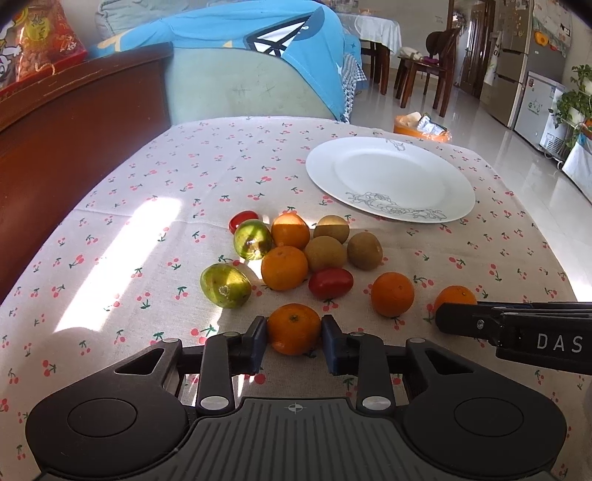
Tell me how far into the scene the empty white plate at pixel (390, 177) sits, measured from the camera.
Answer:
It's roughly 12.1 in from the lens.
Quick one: depth of the blue cushion at pixel (255, 33)?
Answer:
Roughly 13.2 in.
Point (386, 41) or the mandarin at pixel (293, 327): which one is nearer the camera?
Answer:
I'd say the mandarin at pixel (293, 327).
how far point (461, 255) from the mandarin at pixel (293, 327)
Answer:
About 6.9 in apart.
